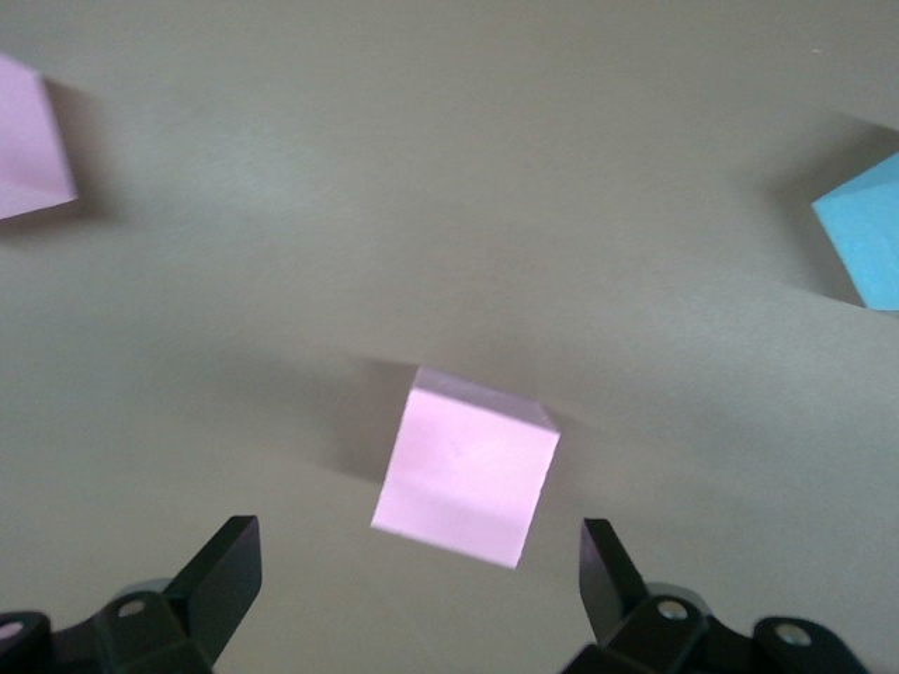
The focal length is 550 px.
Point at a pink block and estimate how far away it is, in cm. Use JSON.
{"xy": [475, 445], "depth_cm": 21.8}
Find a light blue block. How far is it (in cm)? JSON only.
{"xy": [857, 214], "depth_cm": 24.0}
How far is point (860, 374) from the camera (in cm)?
27.3
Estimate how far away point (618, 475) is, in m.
0.28
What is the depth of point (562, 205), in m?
0.27
